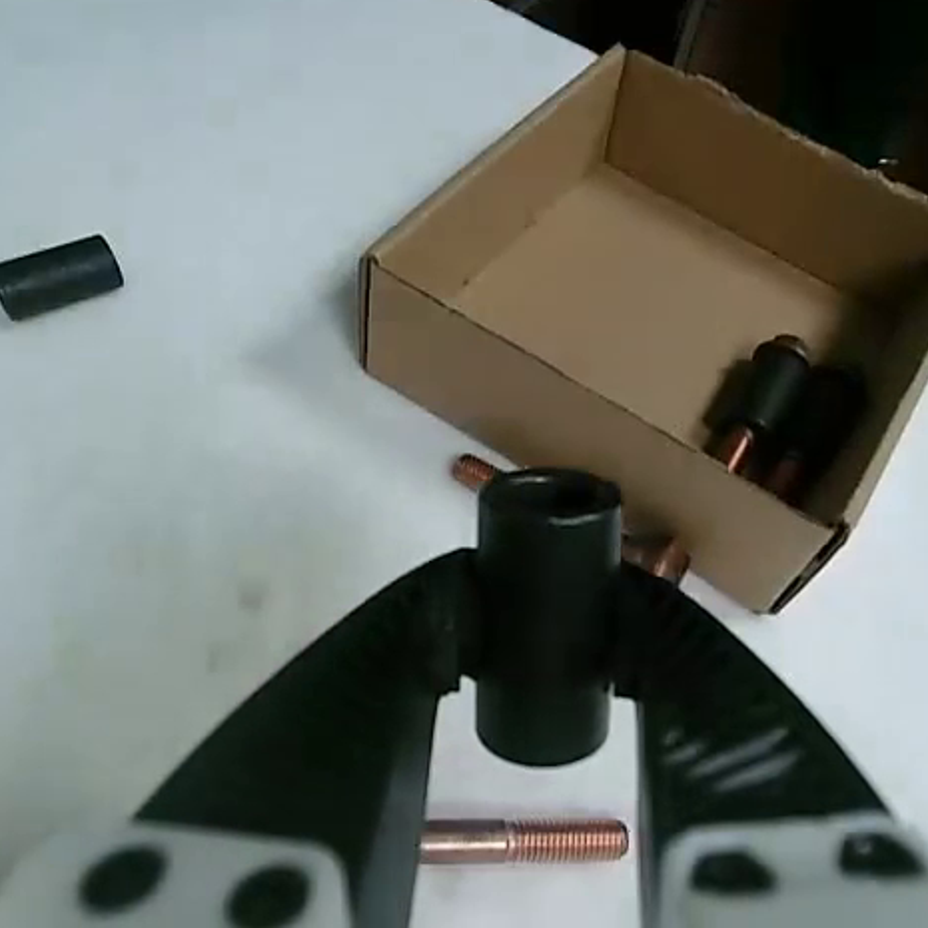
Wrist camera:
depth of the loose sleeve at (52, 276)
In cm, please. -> Somewhere near 27.4 centimeters.
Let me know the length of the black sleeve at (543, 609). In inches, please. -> 1.6 inches or so.
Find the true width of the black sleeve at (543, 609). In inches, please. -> Best guess: 0.7 inches.
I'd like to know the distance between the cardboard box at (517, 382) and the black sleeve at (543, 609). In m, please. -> About 0.148 meters.
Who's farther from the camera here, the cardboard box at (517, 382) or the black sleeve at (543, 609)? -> The farther one is the cardboard box.
